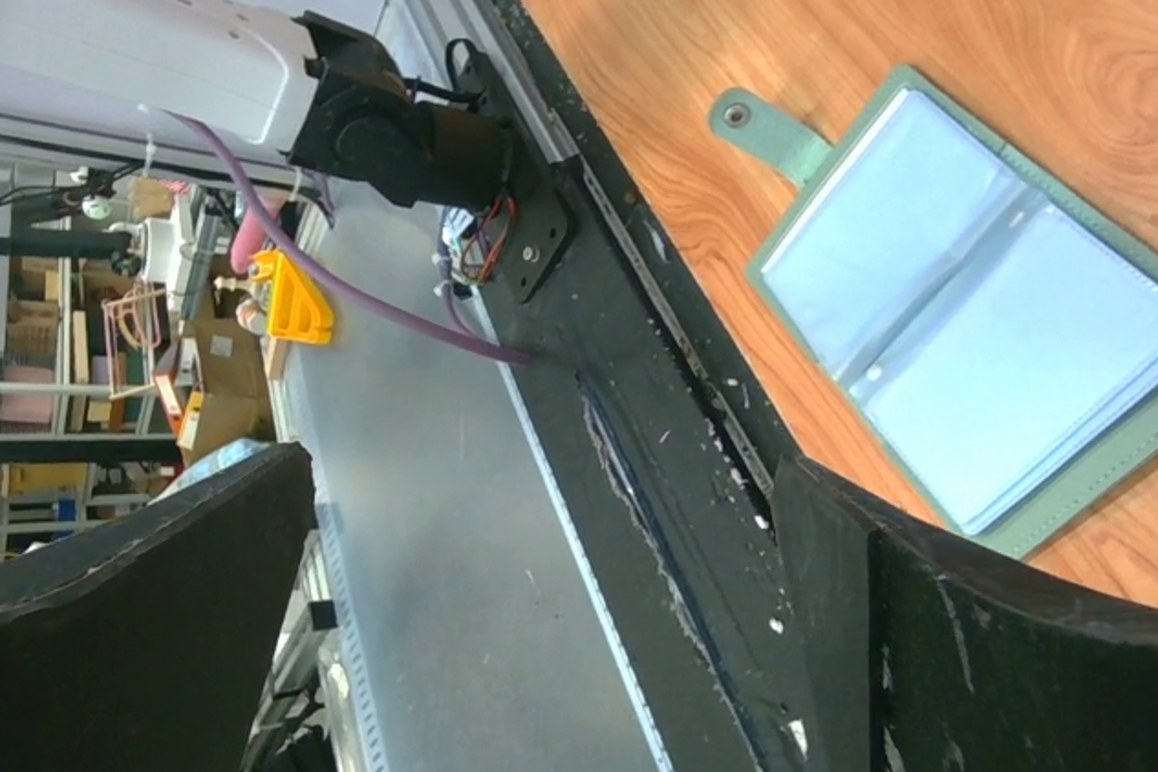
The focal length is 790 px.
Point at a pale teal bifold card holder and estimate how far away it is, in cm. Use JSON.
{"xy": [1027, 352], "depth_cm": 24.7}
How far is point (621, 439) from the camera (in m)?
0.423
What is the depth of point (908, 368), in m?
0.280
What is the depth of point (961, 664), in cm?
7.6
